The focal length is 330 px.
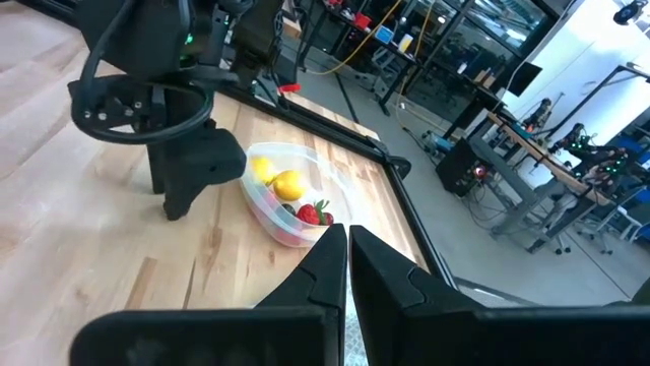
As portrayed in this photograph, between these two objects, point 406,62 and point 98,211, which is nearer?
point 98,211

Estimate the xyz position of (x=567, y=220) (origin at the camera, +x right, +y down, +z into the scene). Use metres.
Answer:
(2.524, 0.395, 3.384)

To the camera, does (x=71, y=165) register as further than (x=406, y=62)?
No

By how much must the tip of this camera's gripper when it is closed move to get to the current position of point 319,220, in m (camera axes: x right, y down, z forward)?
(-0.015, 0.031, 0.326)

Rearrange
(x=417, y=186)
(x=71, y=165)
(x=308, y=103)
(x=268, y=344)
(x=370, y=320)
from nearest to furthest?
(x=268, y=344) < (x=370, y=320) < (x=71, y=165) < (x=308, y=103) < (x=417, y=186)

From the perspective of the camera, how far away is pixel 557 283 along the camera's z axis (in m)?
3.230

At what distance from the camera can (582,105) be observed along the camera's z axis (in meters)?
4.321

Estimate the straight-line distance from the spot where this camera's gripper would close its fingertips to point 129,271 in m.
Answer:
0.258

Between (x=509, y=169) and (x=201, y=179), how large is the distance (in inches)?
145.48

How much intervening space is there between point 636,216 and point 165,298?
508.0 centimetres

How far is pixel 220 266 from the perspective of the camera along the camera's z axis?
33.8cm

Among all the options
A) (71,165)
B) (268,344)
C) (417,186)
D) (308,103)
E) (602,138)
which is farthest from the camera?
(602,138)

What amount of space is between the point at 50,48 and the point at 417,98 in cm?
495.9

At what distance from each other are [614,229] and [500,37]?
2.897 metres

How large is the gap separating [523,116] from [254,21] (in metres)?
4.049

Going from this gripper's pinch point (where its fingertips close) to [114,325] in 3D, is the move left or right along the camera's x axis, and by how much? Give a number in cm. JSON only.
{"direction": "left", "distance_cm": 3.3}

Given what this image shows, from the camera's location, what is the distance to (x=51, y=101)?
0.390 metres

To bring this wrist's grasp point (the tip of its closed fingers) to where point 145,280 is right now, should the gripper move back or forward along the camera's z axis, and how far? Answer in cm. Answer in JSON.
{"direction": "forward", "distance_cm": 17.9}

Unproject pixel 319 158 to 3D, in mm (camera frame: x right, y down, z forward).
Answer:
(-6, -40, 552)

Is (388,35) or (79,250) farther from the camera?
(388,35)

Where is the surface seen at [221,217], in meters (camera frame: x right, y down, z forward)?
(-0.120, 0.042, 0.391)

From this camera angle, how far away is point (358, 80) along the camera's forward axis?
15.963ft

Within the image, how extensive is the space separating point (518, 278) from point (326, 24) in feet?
11.943

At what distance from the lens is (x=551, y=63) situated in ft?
14.545

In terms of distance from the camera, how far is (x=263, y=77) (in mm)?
699

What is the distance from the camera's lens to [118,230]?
1.014ft

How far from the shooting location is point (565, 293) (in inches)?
123.55
